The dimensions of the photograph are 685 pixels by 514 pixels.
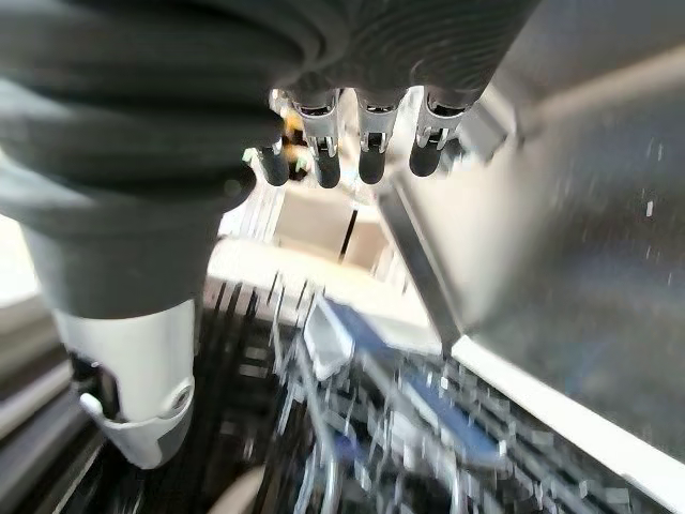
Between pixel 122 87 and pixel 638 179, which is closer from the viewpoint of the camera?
pixel 122 87

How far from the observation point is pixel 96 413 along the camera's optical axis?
9.2cm

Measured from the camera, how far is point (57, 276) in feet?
0.186

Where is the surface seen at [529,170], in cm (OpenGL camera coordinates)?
(19.0, 9.6, -31.8)

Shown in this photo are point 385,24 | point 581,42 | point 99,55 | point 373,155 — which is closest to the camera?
point 99,55

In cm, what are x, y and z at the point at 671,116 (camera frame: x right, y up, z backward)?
(21.5, 9.7, -20.7)

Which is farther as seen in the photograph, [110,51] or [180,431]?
[180,431]

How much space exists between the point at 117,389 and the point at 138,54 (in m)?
0.076

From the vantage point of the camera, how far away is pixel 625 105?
0.742 ft

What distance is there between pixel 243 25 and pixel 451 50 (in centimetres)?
4.1

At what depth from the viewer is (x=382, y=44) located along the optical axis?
6.4 centimetres

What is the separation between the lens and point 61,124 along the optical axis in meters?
0.041

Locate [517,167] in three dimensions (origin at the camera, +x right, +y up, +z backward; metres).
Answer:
(0.185, 0.102, -0.329)

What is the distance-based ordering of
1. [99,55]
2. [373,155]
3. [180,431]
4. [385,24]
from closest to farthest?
[99,55], [385,24], [180,431], [373,155]

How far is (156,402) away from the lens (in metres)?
0.093

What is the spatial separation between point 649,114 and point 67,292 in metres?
0.316

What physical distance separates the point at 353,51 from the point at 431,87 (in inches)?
1.10

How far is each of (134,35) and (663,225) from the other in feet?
1.083

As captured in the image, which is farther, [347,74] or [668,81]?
[668,81]

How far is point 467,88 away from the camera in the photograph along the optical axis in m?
0.080

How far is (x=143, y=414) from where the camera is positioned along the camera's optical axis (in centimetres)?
9.3

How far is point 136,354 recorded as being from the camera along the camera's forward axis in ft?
0.257

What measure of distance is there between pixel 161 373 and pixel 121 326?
0.96 inches
